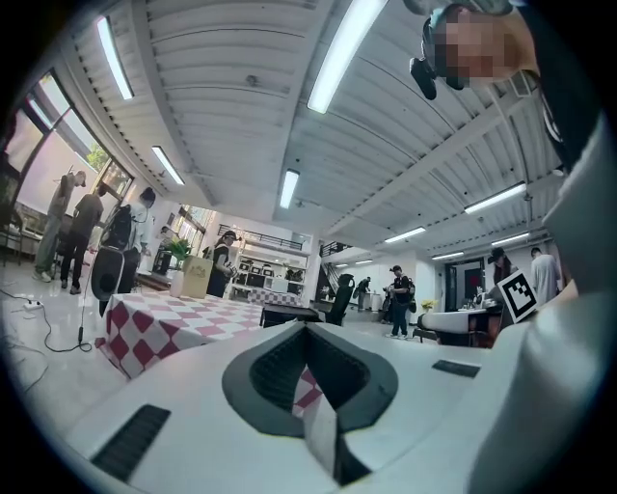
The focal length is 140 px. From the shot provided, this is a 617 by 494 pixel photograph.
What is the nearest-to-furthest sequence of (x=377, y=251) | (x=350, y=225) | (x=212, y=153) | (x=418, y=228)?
(x=212, y=153) → (x=418, y=228) → (x=350, y=225) → (x=377, y=251)

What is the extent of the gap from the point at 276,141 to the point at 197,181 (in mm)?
2355

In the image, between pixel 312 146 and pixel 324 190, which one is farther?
pixel 324 190

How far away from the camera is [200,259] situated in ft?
2.315

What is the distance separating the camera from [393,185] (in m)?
2.294

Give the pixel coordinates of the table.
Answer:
(174, 318)

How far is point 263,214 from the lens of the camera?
4400 mm

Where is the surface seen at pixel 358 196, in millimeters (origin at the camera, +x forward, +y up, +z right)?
(2948, 1068, 1047)

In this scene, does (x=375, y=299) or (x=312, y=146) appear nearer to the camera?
(x=312, y=146)

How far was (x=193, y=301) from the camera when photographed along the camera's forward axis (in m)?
0.580

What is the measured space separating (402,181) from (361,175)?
2.396 ft

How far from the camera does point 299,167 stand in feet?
7.967

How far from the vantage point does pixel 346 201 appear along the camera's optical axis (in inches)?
126.28

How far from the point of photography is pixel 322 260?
5.704 meters

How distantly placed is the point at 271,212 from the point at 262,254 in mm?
1267

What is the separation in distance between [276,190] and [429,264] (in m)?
6.077

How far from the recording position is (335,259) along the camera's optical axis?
215.34 inches

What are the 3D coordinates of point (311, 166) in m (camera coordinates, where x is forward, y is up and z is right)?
(2.377, 1.405, 0.044)
